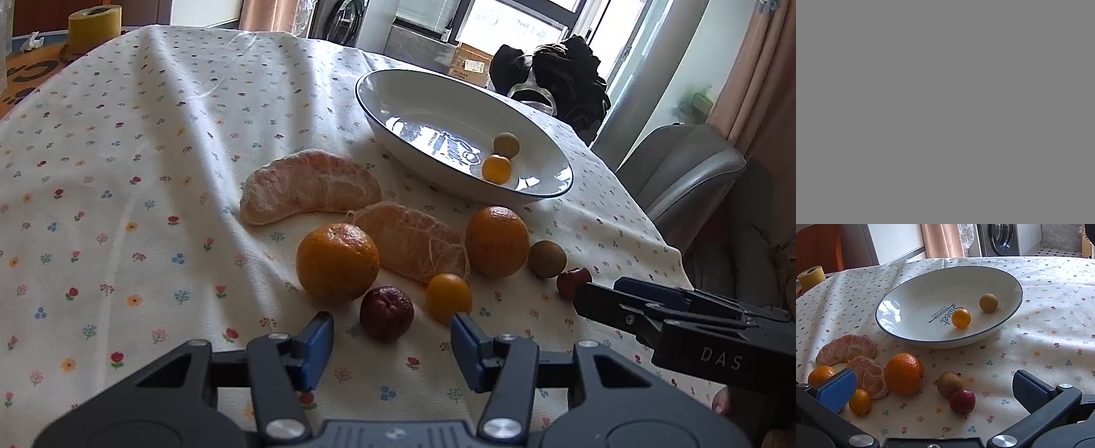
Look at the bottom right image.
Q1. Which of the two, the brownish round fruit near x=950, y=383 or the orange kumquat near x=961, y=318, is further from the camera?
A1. the orange kumquat

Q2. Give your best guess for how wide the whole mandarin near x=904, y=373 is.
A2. 4.0 centimeters

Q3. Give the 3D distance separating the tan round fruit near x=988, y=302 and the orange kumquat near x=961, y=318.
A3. 4.8 centimeters

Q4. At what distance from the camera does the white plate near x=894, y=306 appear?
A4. 37.4 centimeters

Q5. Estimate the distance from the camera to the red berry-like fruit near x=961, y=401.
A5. 20.5 centimeters

